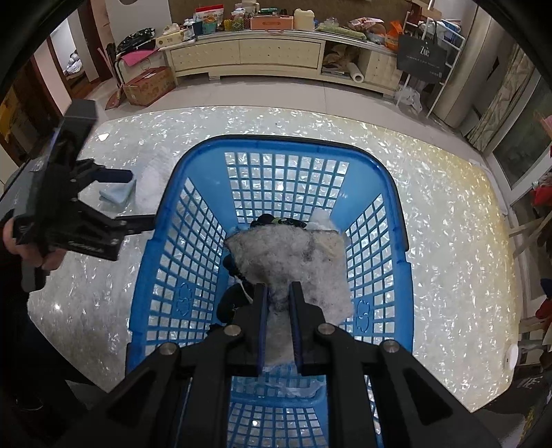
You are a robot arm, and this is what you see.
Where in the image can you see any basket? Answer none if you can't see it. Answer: (193, 165)
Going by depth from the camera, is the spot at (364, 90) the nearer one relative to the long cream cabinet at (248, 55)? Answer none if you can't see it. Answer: nope
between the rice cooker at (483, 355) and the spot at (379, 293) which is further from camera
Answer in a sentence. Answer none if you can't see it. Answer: none
